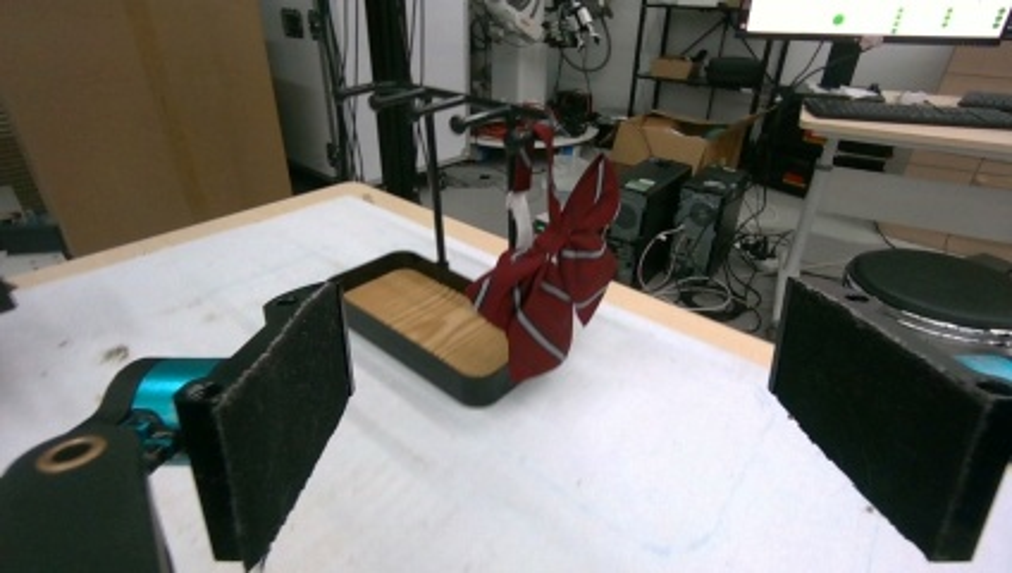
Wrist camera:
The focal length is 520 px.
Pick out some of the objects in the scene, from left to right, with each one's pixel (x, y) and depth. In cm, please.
cardboard box: [146, 118]; 165.2 cm
black jewelry stand: [442, 290]; 48.9 cm
red striped tie: [533, 294]; 33.5 cm
white desk: [564, 144]; 293.3 cm
black computer tower: [650, 189]; 162.1 cm
white desk: [662, 442]; 34.3 cm
cardboard box: [667, 65]; 287.3 cm
cardboard box: [698, 144]; 239.5 cm
black computer tower: [707, 216]; 168.3 cm
black keyboard: [829, 108]; 124.9 cm
black stool: [948, 297]; 95.3 cm
white desk: [960, 208]; 148.8 cm

